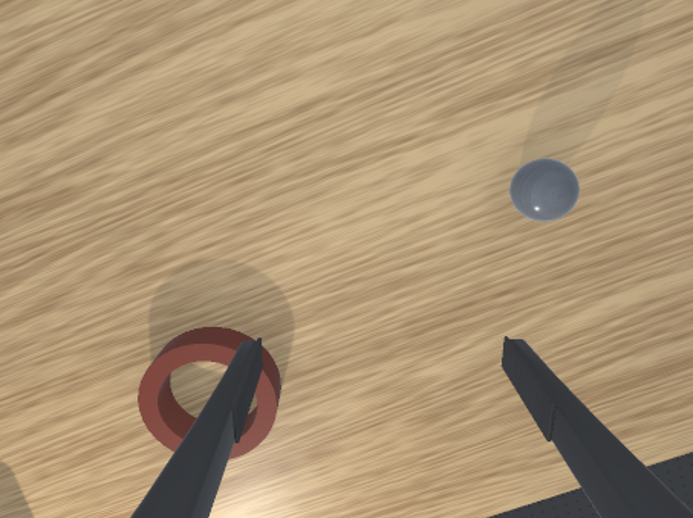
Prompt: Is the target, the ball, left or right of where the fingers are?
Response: Right

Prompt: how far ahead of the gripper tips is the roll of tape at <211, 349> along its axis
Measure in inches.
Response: Approx. 6.8 in

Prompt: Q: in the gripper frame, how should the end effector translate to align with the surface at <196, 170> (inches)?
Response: 4.6 in to the left, 0.8 in up

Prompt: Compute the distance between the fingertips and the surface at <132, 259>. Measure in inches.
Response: Approx. 10.4 in

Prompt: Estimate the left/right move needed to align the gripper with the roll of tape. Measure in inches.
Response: 4.3 in to the left

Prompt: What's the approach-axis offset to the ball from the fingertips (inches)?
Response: Approx. 6.2 in

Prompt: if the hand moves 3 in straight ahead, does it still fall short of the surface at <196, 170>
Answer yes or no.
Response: Yes

